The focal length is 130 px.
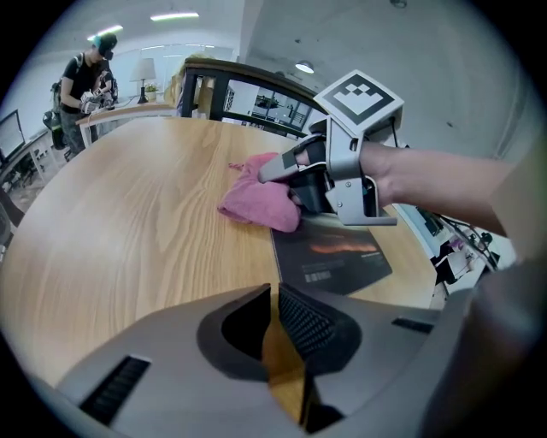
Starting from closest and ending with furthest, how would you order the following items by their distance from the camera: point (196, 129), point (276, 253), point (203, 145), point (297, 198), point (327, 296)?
point (327, 296) → point (276, 253) → point (297, 198) → point (203, 145) → point (196, 129)

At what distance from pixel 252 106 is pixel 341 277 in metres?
6.716

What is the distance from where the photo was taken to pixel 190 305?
0.063 metres

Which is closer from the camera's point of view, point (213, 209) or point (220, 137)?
point (213, 209)

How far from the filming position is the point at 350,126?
0.296ft

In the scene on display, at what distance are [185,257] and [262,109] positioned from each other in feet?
21.951

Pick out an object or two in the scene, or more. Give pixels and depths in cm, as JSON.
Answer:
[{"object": "cloth", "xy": [260, 204], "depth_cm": 14.4}]

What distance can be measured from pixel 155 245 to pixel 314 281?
164 millimetres

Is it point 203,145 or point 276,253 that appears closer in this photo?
point 276,253

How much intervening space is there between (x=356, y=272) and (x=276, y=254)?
12.2cm

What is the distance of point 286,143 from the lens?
1.543 feet

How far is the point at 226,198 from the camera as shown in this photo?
137 mm

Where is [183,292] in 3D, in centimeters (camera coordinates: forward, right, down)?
(8.3, -7.2, 5.8)

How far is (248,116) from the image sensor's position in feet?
1.812

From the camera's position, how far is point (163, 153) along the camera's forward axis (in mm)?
185

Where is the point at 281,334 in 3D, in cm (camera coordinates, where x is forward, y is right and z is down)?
(8.6, 0.7, 9.5)

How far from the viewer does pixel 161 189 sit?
137 millimetres

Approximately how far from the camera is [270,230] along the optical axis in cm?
15.6
